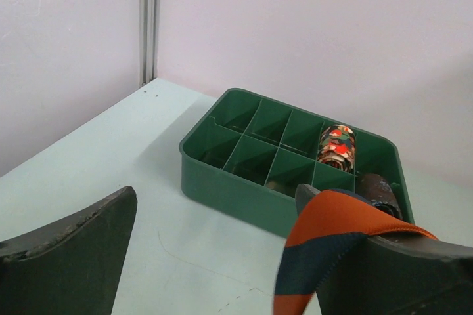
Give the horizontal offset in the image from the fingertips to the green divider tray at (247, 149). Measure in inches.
right: 2.0 in
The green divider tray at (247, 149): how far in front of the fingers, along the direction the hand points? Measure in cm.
21.8 cm
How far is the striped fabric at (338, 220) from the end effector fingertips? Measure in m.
0.068 m
